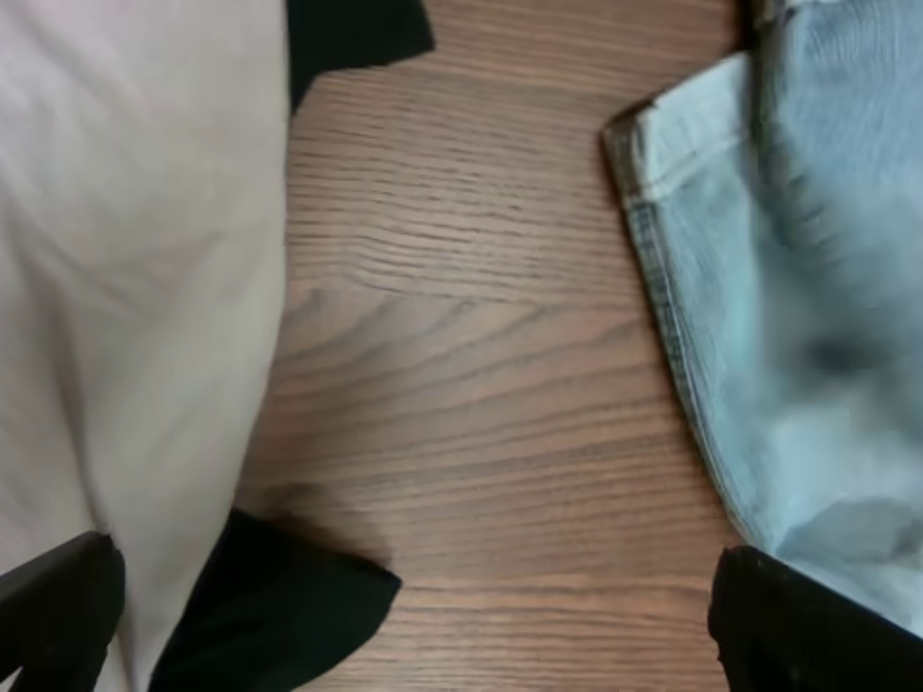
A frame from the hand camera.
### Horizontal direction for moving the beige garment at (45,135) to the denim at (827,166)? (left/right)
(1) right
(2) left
1

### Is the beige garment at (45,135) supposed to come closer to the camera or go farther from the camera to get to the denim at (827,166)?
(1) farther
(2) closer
1

